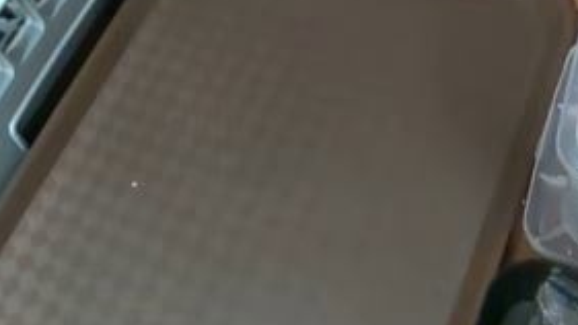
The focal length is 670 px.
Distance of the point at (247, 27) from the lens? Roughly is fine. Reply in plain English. Its depth is about 19 in.
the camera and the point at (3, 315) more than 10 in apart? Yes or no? Yes.
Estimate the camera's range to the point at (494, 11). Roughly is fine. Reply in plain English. It's about 18 in away.
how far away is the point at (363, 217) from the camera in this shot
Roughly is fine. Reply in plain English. It's about 16 in away.
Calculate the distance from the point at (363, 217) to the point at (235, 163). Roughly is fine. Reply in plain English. Looks like 3 in.
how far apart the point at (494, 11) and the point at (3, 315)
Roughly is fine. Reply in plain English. 15 in or so.
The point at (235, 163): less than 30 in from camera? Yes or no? Yes.
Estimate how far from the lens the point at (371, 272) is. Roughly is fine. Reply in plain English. It's about 15 in away.
